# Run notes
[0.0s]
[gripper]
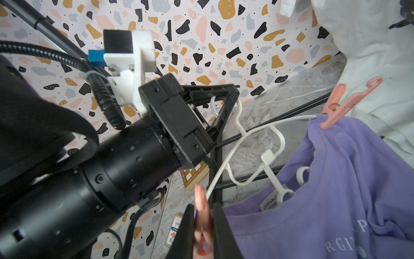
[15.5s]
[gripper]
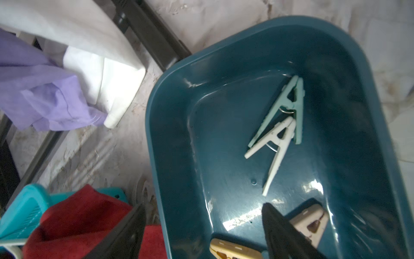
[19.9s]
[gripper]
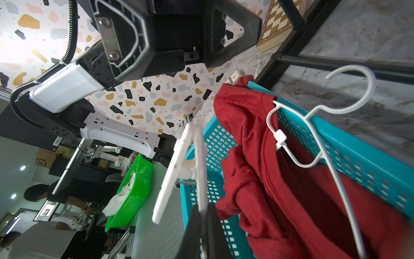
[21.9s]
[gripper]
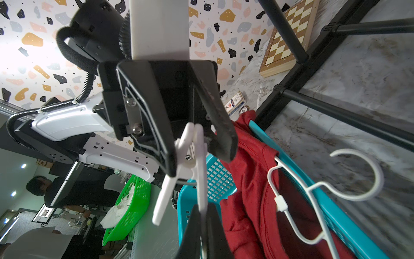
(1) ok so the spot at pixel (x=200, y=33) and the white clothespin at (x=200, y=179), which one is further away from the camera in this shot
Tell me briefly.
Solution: The spot at pixel (x=200, y=33).
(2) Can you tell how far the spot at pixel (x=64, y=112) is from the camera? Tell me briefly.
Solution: Looks like 26.8 centimetres.
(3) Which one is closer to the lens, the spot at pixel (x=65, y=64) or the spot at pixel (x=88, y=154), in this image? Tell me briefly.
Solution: The spot at pixel (x=88, y=154).
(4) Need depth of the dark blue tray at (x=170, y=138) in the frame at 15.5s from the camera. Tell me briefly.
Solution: Around 16.1 centimetres.
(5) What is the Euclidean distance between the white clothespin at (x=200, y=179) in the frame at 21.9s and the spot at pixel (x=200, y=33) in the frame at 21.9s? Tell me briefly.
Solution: roughly 64.0 centimetres
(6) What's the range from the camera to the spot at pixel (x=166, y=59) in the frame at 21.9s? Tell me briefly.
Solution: 11.6 centimetres from the camera.
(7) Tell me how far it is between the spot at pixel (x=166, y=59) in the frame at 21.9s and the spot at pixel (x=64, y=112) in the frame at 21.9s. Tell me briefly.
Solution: About 27.6 centimetres, straight-line.
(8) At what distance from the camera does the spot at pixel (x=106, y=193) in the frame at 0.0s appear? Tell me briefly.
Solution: Roughly 10.3 centimetres from the viewpoint.
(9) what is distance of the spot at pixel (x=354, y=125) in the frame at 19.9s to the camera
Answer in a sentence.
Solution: It's about 22.2 centimetres away.
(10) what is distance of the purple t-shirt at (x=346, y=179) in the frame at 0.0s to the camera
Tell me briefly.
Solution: Estimated at 18.3 centimetres.
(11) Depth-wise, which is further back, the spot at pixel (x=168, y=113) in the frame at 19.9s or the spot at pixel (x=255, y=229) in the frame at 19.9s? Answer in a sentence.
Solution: The spot at pixel (x=168, y=113) in the frame at 19.9s is farther.
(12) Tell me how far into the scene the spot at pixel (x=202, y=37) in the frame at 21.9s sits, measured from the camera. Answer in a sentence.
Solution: Its depth is about 60.1 centimetres.
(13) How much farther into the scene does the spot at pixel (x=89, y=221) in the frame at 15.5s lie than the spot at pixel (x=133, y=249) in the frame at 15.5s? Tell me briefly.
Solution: 6.5 centimetres, approximately.
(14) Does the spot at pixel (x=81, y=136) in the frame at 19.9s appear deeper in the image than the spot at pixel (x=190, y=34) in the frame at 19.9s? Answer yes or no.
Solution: Yes
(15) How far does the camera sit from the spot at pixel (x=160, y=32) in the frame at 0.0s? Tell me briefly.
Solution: 53.4 centimetres, roughly.
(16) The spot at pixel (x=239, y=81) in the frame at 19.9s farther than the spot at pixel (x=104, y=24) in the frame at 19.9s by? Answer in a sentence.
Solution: It's 20.0 centimetres farther away.
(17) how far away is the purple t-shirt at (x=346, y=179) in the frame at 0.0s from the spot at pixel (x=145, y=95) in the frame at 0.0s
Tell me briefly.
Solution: Roughly 25.0 centimetres in a straight line.
